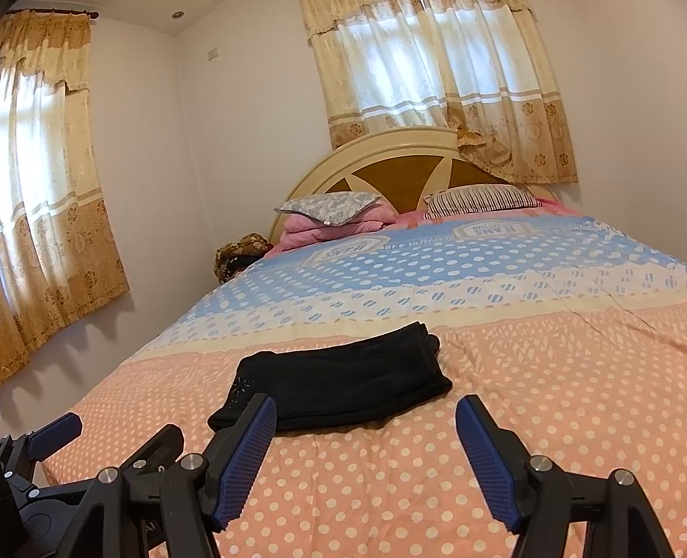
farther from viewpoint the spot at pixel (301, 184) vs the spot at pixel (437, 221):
The spot at pixel (301, 184).
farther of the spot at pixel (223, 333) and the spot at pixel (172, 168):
The spot at pixel (172, 168).
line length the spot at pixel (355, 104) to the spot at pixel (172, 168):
1.34 meters.
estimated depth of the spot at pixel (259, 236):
2.02 meters.
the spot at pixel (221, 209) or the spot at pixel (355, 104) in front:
The spot at pixel (355, 104).
